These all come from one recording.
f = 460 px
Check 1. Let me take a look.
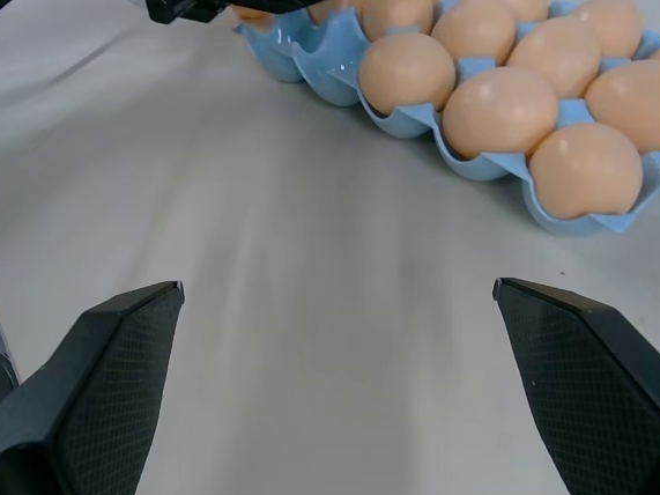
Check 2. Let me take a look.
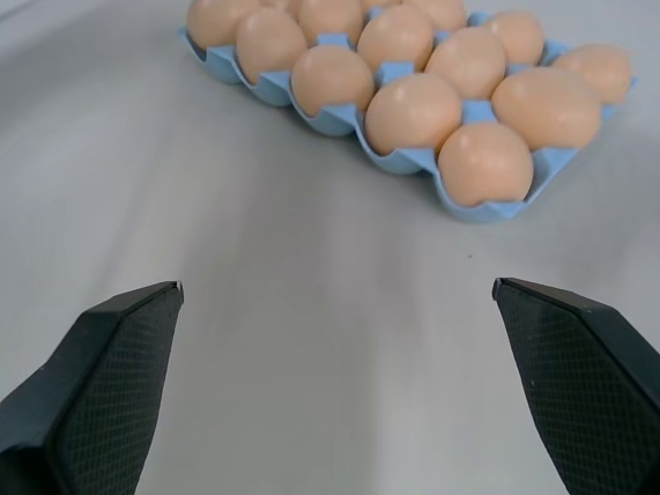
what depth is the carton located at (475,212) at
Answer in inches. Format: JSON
{"answer_in": 7.9}
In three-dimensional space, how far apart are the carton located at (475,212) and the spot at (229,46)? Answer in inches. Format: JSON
{"answer_in": 7.0}
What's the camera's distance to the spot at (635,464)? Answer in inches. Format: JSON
{"answer_in": 2.4}
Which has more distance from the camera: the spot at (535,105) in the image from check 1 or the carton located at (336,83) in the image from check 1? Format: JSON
{"answer": "carton located at (336,83) in the image from check 1"}
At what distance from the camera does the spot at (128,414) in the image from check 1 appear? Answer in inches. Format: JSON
{"answer_in": 2.8}
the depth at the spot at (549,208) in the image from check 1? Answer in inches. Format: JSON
{"answer_in": 7.2}
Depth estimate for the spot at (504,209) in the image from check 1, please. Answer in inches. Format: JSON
{"answer_in": 8.4}
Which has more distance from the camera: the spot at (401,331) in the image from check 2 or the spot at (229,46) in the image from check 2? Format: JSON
{"answer": "spot at (229,46) in the image from check 2"}
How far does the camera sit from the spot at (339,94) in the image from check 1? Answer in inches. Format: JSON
{"answer_in": 9.6}
